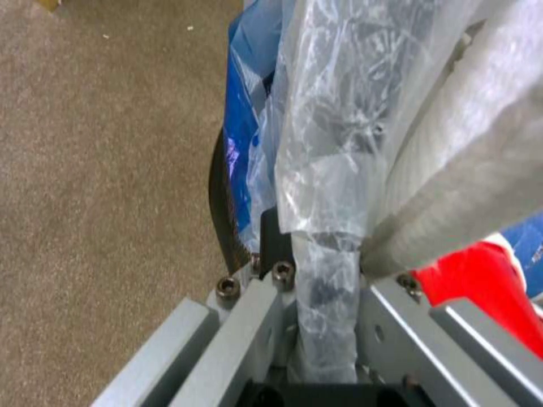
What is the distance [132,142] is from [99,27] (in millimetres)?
157

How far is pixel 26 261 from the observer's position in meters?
0.317

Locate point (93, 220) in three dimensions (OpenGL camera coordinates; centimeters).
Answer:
(-23.3, -1.5, -35.7)

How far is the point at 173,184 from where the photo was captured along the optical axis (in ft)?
1.368

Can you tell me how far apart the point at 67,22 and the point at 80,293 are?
1.000ft

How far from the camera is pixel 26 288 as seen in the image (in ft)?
1.017

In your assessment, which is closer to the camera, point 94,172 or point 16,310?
point 16,310

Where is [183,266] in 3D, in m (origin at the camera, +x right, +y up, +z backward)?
(-0.124, -0.065, -0.390)

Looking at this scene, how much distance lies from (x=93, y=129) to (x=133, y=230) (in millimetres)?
126

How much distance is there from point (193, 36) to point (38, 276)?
38.1 cm

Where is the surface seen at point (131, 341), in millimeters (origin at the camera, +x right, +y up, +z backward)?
(-173, -126, -338)

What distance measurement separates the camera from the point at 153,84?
44.8 cm

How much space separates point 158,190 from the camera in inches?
15.89

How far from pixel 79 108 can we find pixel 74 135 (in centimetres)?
3.3

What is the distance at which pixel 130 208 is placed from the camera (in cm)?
38.0

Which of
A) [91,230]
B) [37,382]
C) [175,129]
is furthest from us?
[175,129]

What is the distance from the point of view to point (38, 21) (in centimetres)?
38.8

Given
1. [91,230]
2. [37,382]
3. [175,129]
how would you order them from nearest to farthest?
[37,382] < [91,230] < [175,129]

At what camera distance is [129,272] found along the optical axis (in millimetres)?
359

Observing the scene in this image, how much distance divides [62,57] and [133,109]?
4.17 inches

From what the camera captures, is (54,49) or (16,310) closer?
(16,310)

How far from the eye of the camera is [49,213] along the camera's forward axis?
0.340 meters

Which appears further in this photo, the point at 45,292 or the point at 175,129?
the point at 175,129
